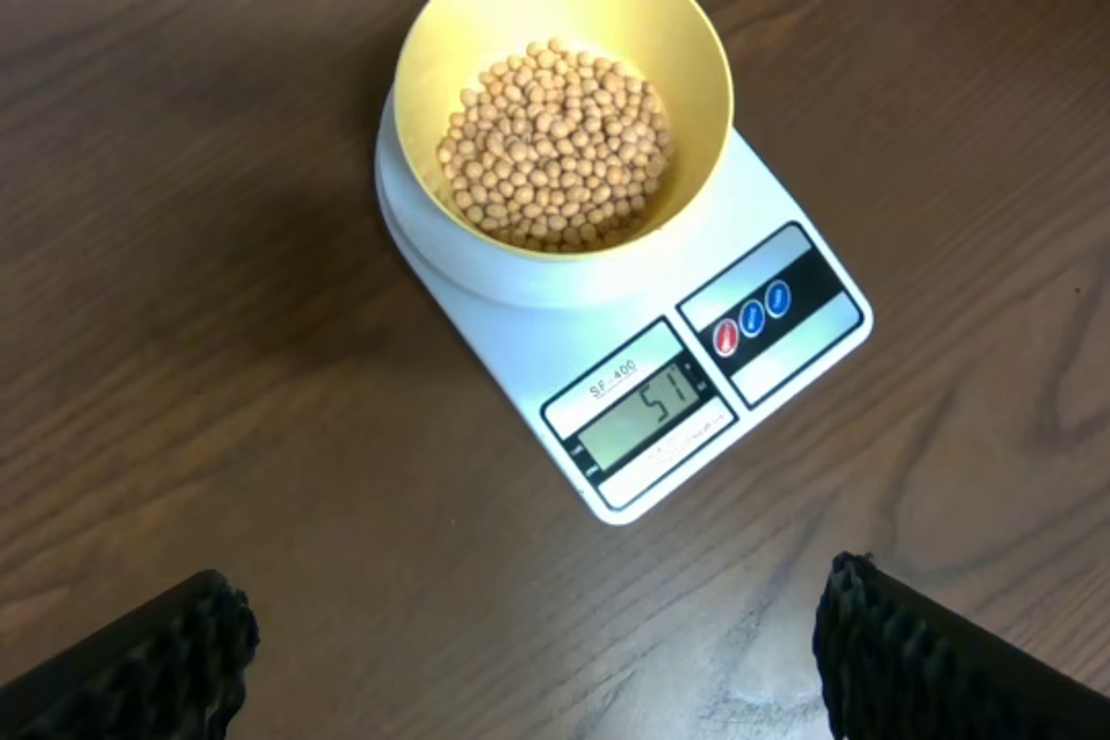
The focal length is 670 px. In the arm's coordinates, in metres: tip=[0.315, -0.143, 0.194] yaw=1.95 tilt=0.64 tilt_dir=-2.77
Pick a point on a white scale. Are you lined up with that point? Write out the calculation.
White scale: at (642, 379)
Where the gripper would land if lowered straight down: (528, 531)
Gap right in the image ≈ 0.046 m
Gap up in the image ≈ 0.064 m
Image right, in the arm's axes = (cos(yaw), sin(yaw)) = (cos(1.95), sin(1.95)) = (-0.370, 0.929)
Image up, in the arm's axes = (-sin(yaw), cos(yaw)) = (-0.929, -0.370)
Move = gap right × image right + gap up × image up = 0.046 × (-0.370, 0.929) + 0.064 × (-0.929, -0.370) = (-0.076, 0.019) m
New position = tip + move = (0.315, -0.143) + (-0.076, 0.019) = (0.239, -0.124) m
Distance to move = √((-0.076)² + 0.019²) = 0.078 m
Lined up (within 0.02 m)? 0.078 ≥ 0.02, so no
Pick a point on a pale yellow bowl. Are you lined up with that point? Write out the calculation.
Pale yellow bowl: at (656, 33)
Where the gripper would land if lowered straight down: (528, 531)
Gap right in the image ≈ 0.048 m
Gap up in the image ≈ 0.195 m
Image right, in the arm's axes = (cos(yaw), sin(yaw)) = (cos(1.95), sin(1.95)) = (-0.370, 0.929)
Image up, in the arm's axes = (-sin(yaw), cos(yaw)) = (-0.929, -0.370)
Move = gap right × image right + gap up × image up = 0.048 × (-0.370, 0.929) + 0.195 × (-0.929, -0.370) = (-0.199, -0.028) m
New position = tip + move = (0.315, -0.143) + (-0.199, -0.028) = (0.116, -0.171) m
Distance to move = √((-0.199)² + (-0.028)²) = 0.201 m
Lined up (within 0.02 m)? 0.201 ≥ 0.02, so no
